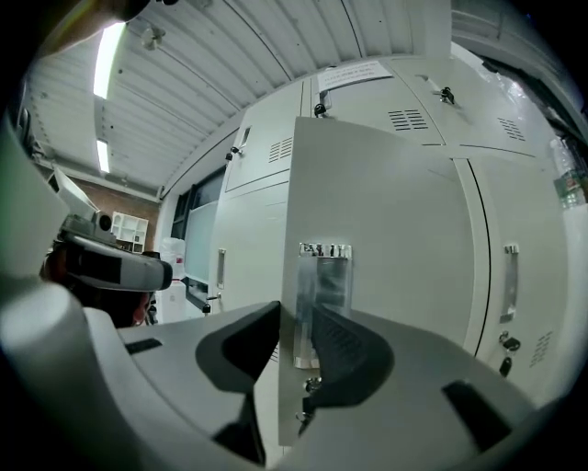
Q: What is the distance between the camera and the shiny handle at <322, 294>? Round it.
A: Around 11 cm.
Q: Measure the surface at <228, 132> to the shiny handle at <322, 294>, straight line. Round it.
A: Around 210 cm.
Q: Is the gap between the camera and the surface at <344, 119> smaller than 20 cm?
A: No.
